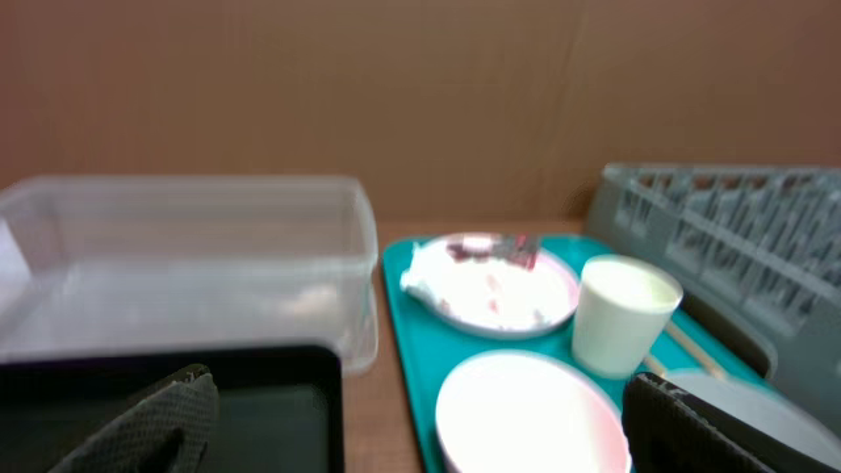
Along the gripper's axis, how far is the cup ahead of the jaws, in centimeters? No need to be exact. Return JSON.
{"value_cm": 21}
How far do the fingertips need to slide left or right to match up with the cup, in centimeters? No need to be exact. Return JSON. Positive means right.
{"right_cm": 15}
